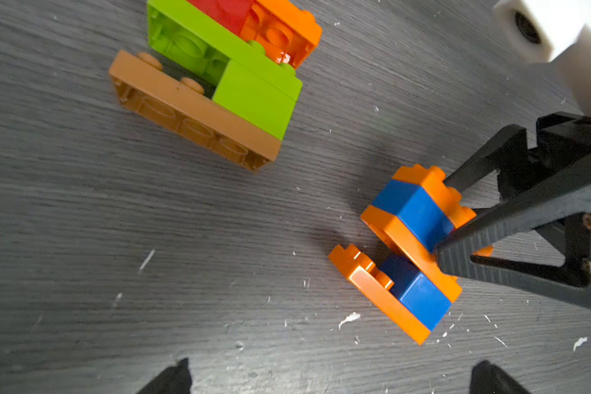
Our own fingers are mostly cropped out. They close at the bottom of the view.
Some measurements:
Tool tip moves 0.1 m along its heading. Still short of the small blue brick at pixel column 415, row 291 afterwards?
Nope.
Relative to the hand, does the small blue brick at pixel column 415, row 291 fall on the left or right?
Right.
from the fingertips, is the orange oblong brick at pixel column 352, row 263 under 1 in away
Nope.
